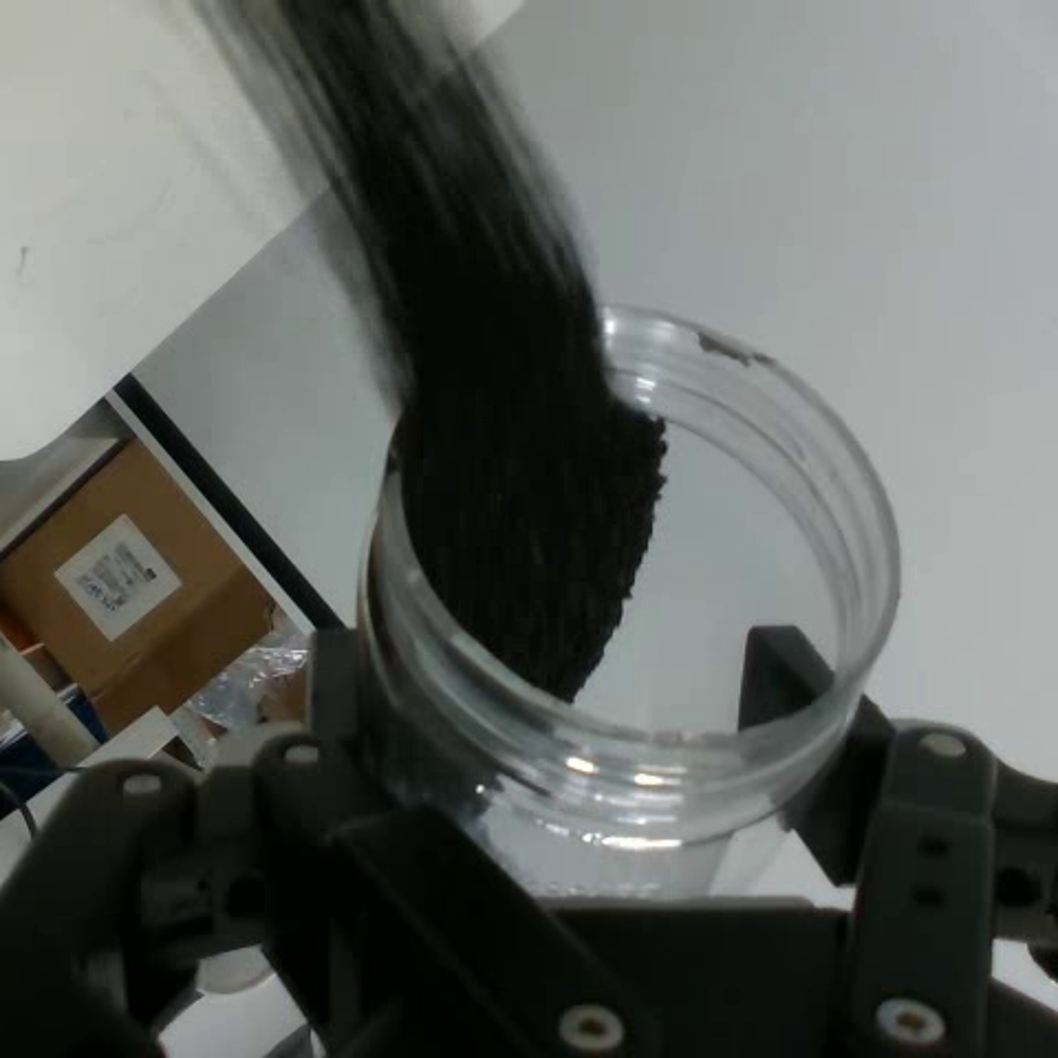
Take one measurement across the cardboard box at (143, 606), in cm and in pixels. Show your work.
Actual span ≈ 23.5 cm
Edge pixels: (61, 509), (206, 681)
Span in pixels = √((206 - 61)² + (681 - 509)²) = 225 px
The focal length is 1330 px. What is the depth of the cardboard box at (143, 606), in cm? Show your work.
Distance = focal length × actual span / span in pixels = 1330 × 23.5 / 225 = 138.9 cm
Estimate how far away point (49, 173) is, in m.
0.52
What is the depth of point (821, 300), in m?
1.07
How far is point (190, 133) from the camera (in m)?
0.58
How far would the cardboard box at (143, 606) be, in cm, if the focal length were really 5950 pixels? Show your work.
Distance = focal length × actual span / span in pixels = 5950 × 23.5 / 225 = 621.4 cm
